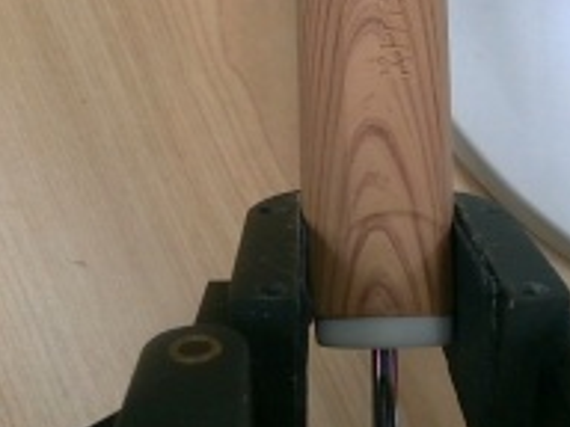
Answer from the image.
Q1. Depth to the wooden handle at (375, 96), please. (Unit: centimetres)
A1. 9.3cm

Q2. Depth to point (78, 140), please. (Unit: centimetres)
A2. 15.9cm

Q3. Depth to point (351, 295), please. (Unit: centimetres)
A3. 9.2cm

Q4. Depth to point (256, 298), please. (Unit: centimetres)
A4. 7.6cm

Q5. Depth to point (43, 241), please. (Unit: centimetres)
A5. 15.7cm

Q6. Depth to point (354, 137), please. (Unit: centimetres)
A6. 9.3cm

